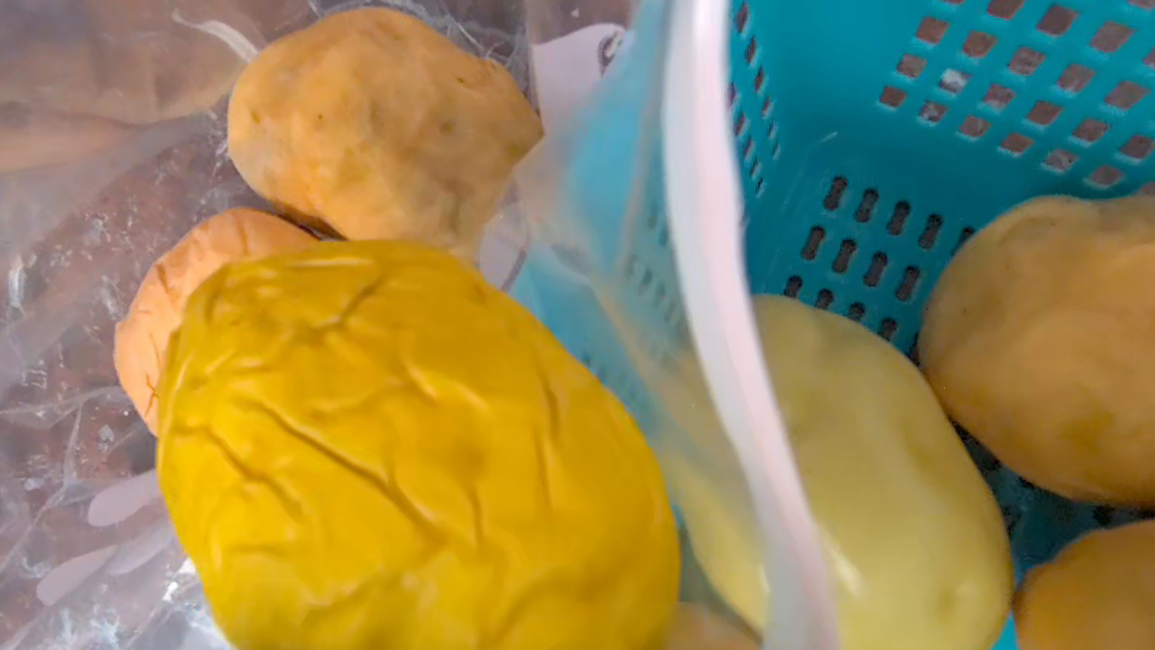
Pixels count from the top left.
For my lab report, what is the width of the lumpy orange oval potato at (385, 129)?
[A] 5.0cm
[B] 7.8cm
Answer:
B
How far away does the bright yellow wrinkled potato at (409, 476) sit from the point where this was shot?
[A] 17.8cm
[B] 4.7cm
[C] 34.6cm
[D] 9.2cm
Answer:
D
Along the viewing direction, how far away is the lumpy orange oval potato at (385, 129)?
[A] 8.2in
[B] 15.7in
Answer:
A
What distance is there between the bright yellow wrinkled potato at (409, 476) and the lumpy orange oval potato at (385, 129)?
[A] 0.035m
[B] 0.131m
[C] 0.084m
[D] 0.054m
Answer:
B
